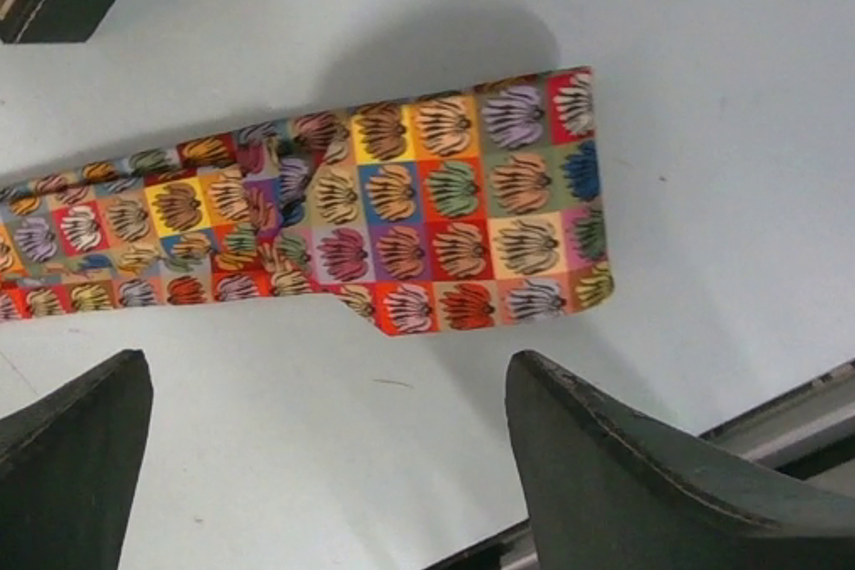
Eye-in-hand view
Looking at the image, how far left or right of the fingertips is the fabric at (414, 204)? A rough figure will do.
3 cm to the right, approximately.

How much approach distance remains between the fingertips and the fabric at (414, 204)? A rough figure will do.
It's 9 cm.

